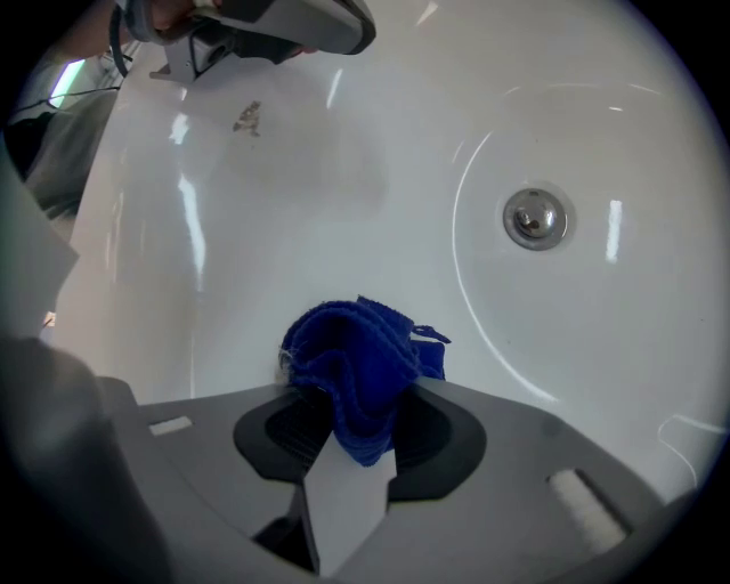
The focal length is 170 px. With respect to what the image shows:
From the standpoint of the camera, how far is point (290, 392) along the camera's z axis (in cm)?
7.0

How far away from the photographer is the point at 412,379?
74 mm

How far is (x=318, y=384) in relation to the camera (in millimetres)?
76

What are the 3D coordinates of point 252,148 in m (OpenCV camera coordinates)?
(-0.099, -0.125, 0.111)

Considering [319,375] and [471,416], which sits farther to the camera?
[319,375]

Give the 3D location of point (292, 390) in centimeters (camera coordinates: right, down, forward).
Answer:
(-3.5, 4.9, 7.2)

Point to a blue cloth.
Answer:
[354, 353]

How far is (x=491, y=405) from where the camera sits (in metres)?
0.046

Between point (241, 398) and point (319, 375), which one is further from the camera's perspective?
point (319, 375)

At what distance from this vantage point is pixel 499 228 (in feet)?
0.457

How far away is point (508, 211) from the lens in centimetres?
13.3

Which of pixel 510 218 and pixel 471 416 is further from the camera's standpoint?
pixel 510 218

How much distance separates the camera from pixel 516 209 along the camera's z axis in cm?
12.7

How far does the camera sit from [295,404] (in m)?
0.065

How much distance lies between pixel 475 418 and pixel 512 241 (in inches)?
6.34

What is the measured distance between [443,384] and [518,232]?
157 millimetres

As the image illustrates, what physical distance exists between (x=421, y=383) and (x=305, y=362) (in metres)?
0.057
